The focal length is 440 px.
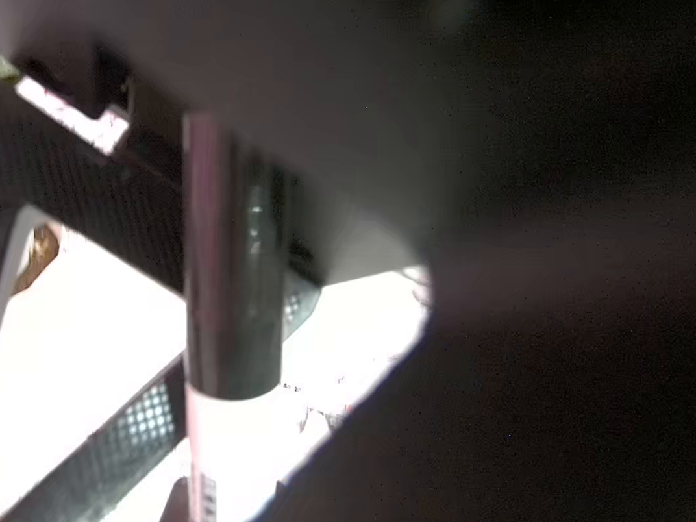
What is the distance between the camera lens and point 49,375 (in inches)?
9.80

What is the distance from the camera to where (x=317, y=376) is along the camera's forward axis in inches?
13.36

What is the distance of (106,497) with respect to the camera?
0.06m

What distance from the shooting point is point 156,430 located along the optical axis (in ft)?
0.21

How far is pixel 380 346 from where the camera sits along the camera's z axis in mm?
388

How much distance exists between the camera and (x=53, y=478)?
0.181ft

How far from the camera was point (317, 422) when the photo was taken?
12.23 inches
